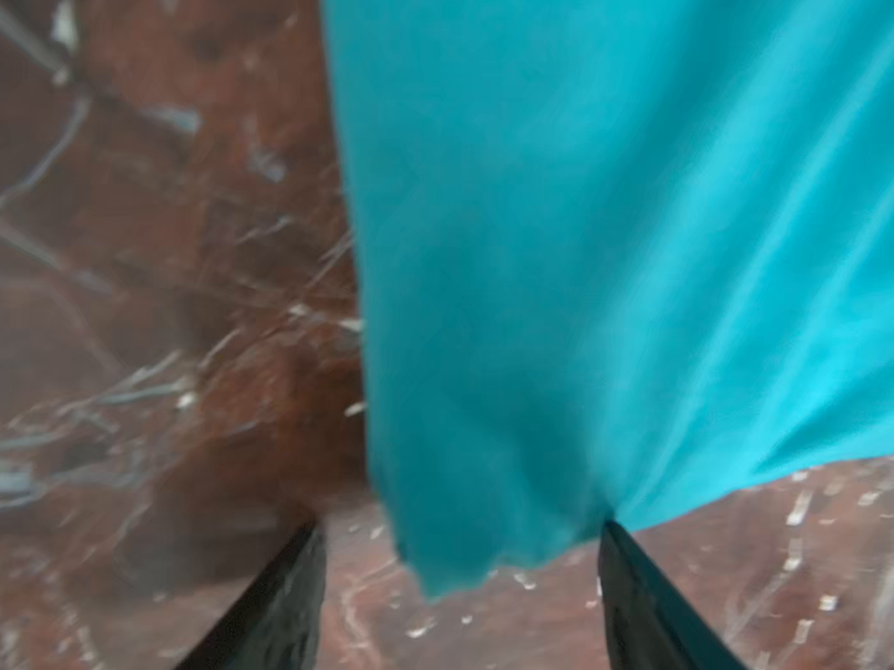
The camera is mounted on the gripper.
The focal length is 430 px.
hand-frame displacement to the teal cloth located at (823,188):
right 0.076 m, then up 0.067 m, then forward 0.026 m
